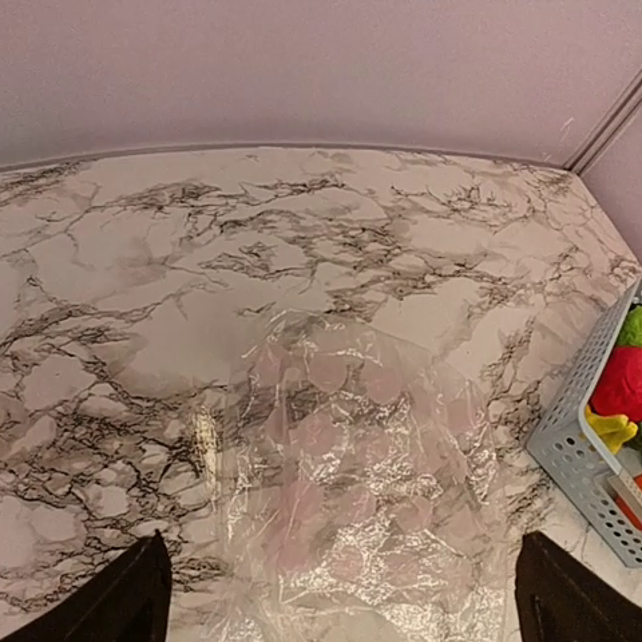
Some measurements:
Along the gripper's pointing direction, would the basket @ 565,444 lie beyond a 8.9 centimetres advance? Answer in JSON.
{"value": true}
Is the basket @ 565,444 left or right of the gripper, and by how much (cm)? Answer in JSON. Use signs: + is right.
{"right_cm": 19.3}
